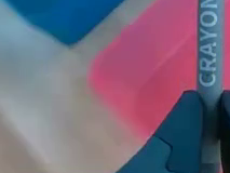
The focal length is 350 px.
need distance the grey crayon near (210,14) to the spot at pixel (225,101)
24 mm
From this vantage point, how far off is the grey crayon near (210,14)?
93 mm
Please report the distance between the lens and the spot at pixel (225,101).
93 mm
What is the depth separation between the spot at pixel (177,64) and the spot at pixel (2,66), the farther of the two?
55 mm
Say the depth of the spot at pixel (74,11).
301 mm
